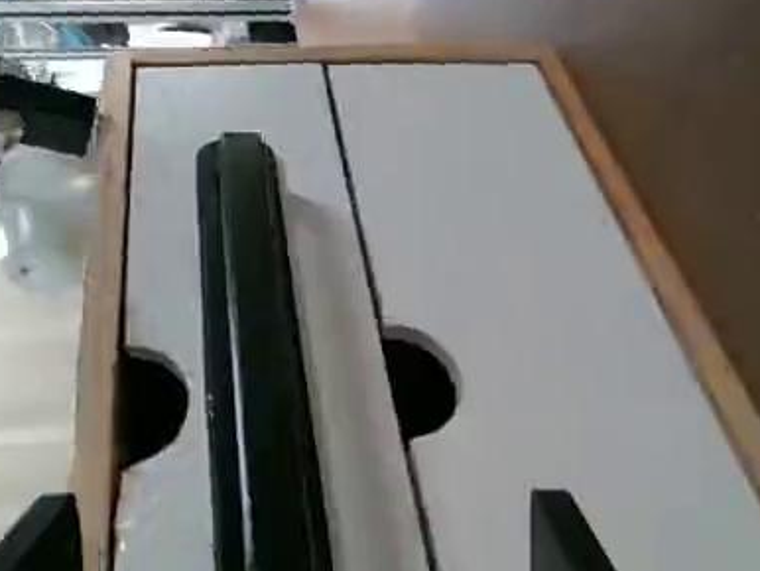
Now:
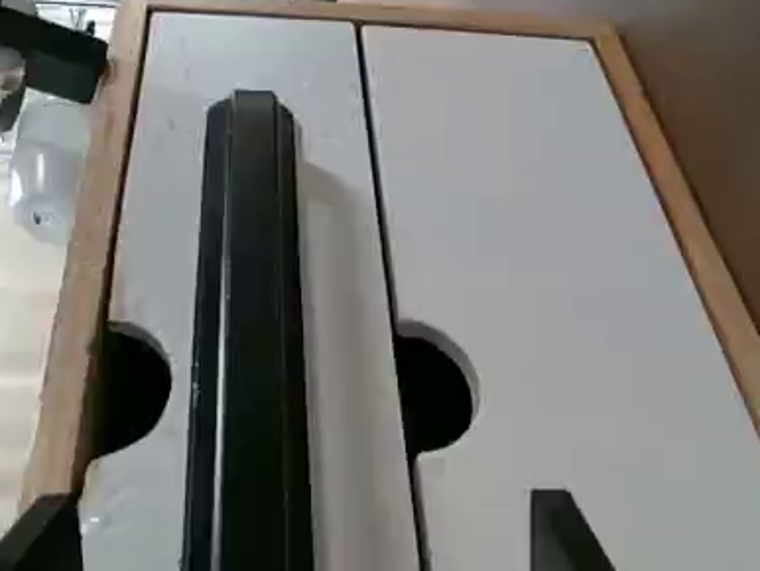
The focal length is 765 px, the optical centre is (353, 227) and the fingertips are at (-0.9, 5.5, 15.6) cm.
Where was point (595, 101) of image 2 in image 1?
[544, 119]
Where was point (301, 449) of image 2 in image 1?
[310, 446]
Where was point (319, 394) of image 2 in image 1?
[321, 398]
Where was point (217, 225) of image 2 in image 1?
[218, 256]
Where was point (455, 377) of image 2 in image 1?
[439, 372]
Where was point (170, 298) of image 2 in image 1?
[178, 323]
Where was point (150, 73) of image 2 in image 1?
[140, 124]
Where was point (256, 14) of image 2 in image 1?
[232, 63]
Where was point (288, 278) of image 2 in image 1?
[285, 297]
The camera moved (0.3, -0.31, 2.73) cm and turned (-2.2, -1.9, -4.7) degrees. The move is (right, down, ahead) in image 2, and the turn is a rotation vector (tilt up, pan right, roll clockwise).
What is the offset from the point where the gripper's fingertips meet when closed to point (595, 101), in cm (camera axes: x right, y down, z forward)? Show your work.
Same point in image 1: (544, 119)
Lens distortion: small
With the camera's turn undone = (544, 119) rotated by (2.2, 1.9, 4.7) degrees = (582, 105)
Parallax in x = 582 - 595 = -13 px
Pixels from centre = 582 - 353 = 229 px
Depth = (focal length * move right - pixels from centre * move ahead) / parallax = (765 * 0.3 - 229 * 2.73) / (-13) = (229.5 - 625.17) / (-13) = -395.67 / (-13) = 30.4 cm
Right of the camera = (x - centre x) * depth / focal length = (595 - 353) * 30.4 / 765 = 9.6 cm
Down from the camera = (y - centre y) * depth / focal length = (101 - 227) * 30.4 / 765 = -5.0 cm
From the fingertips = (right, down, depth) - fingertips = (9.6, -5.0, 30.4) - (-0.9, 5.5, 15.6) = (10.5, -10.5, 14.8) cm
Between the fingers? no
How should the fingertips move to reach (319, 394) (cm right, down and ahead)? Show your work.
Same point in image 1: (321, 398)
Lens distortion: small
With the camera's turn undone = (321, 398) rotated by (2.2, 1.9, 4.7) degrees = (334, 365)
Parallax in y = 365 - 394 = -29 px
Pixels from centre = 365 - 227 = 138 px
Depth = (focal length * move down - pixels from centre * move ahead) / parallax = (765 * (-0.31) - 138 * 2.73) / (-29) = (-237.15 - 376.74) / (-29) = -613.89 / (-29) = 21.2 cm
Right of the camera = (x - centre x) * depth / focal length = (319 - 353) * 21.2 / 765 = -0.9 cm
Down from the camera = (y - centre y) * depth / focal length = (394 - 227) * 21.2 / 765 = 4.6 cm
From the fingertips = (right, down, depth) - fingertips = (-0.9, 4.6, 21.2) - (-0.9, 5.5, 15.6) = (0.0, -0.9, 5.6) cm
Between the fingers? no
